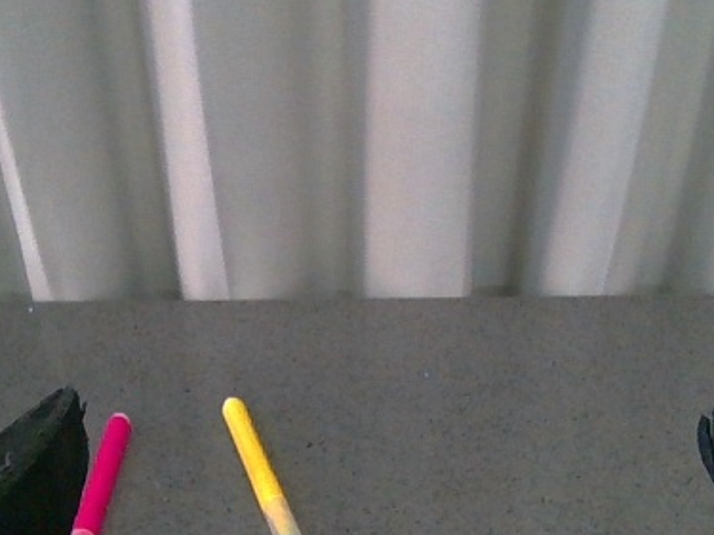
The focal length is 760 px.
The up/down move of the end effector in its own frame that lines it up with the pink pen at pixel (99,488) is 28.4 cm down.
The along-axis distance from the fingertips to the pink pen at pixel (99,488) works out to 24.3 cm.
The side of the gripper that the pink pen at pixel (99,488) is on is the left.
